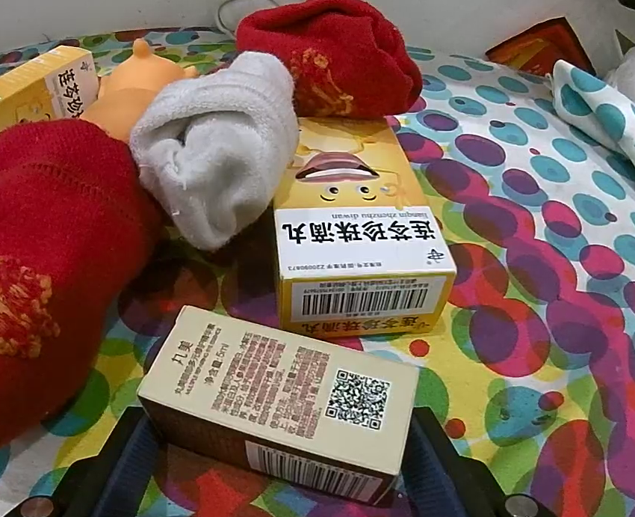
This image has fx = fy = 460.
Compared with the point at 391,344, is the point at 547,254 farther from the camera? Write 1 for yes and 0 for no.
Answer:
1
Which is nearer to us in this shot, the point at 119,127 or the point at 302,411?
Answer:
the point at 302,411
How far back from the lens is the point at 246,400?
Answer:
about 9.7 centimeters
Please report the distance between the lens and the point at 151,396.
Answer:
about 9.5 centimeters
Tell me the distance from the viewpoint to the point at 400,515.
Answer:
about 10.7 centimeters
